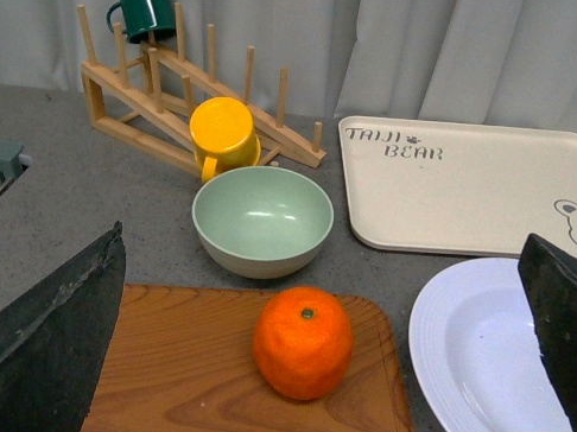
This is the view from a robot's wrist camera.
the orange width, estimated: 71mm
the plate range from camera: 396mm
